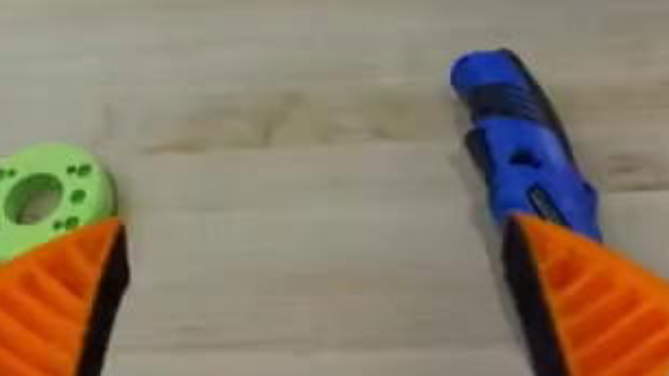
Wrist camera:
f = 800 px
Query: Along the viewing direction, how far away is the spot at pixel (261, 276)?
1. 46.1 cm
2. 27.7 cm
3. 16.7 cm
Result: 1
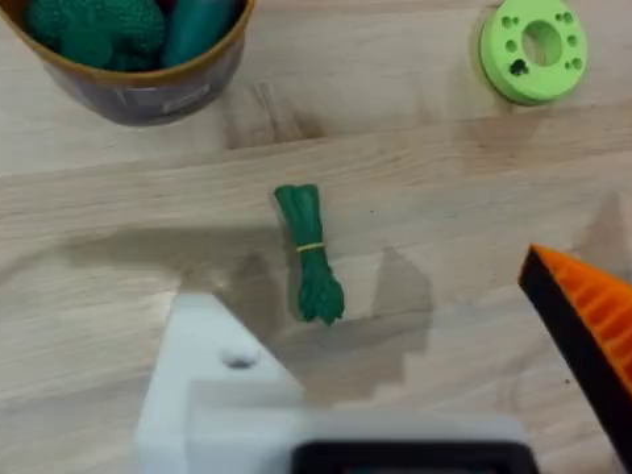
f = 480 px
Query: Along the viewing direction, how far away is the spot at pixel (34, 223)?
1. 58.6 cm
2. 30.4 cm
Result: 2
